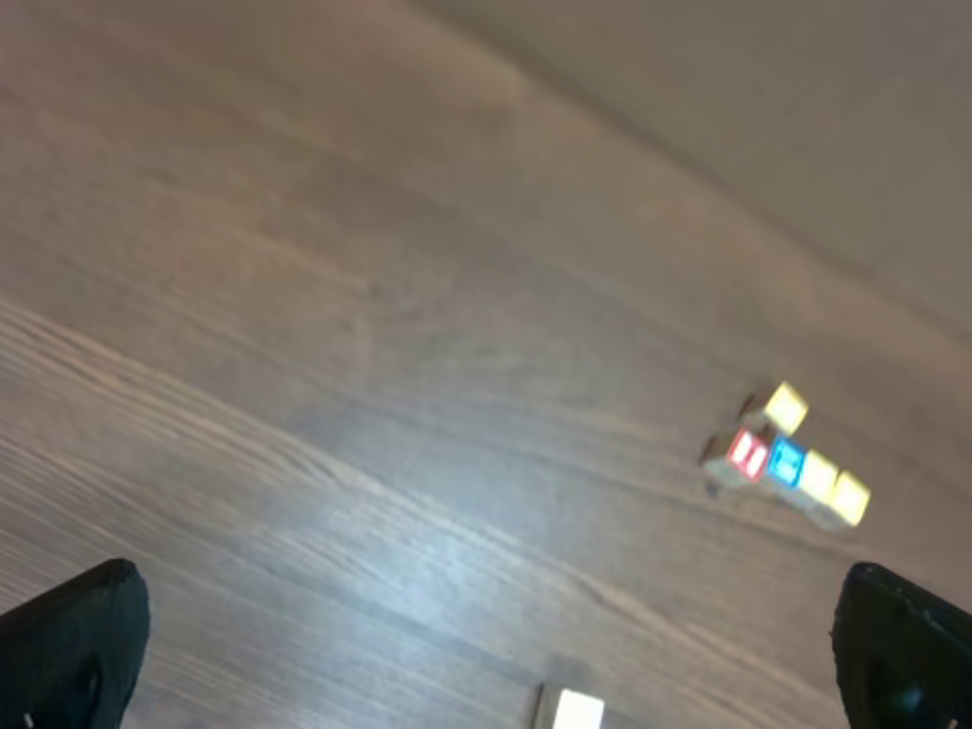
Question: Swinging the camera right or left would put the red-and-white cube at (734,462) farther from the centre of view. Which is it?
Answer: left

Question: Which way should the camera turn, right or left, for the red-and-white cube at (734,462) to still be visible after whatever is at the centre of the current view has left the frame?
Answer: right

Question: If something struck the blue block at (788,454) on its left as seen in the photo, would the blue block at (788,454) move toward the middle or the edge of the frame?
Answer: the edge

